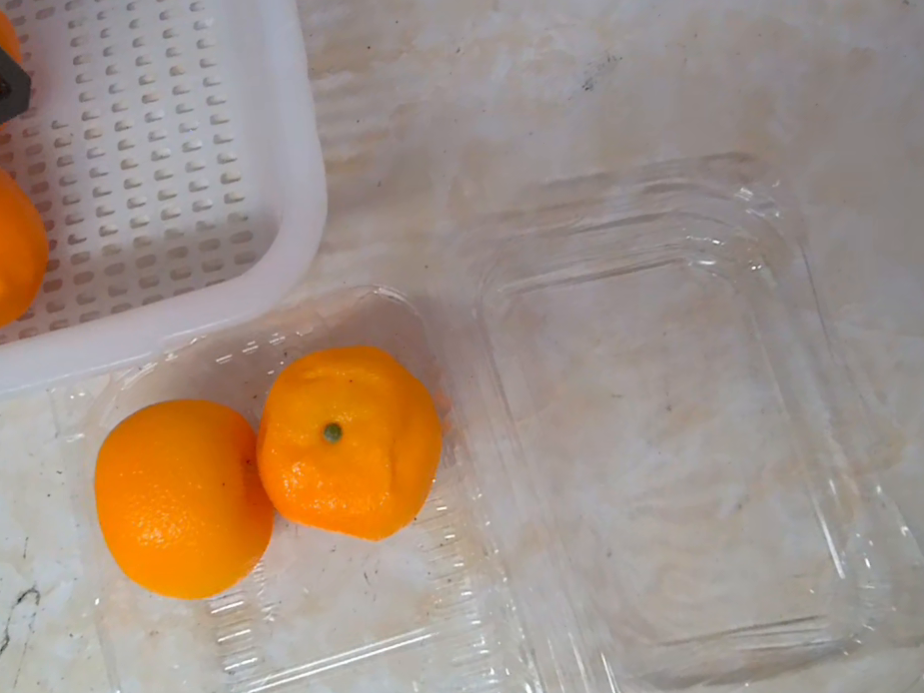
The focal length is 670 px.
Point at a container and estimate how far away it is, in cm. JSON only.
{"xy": [470, 686], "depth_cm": 29.7}
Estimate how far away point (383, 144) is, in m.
0.331
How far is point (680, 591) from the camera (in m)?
0.293
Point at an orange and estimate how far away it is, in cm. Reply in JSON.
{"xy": [184, 511], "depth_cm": 25.5}
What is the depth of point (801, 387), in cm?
29.9
